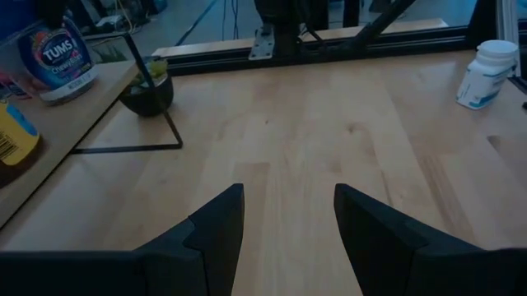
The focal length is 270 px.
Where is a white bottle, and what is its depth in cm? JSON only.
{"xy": [486, 74], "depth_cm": 34.7}
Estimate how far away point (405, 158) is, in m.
0.337
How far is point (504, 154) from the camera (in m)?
0.318
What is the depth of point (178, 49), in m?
0.727
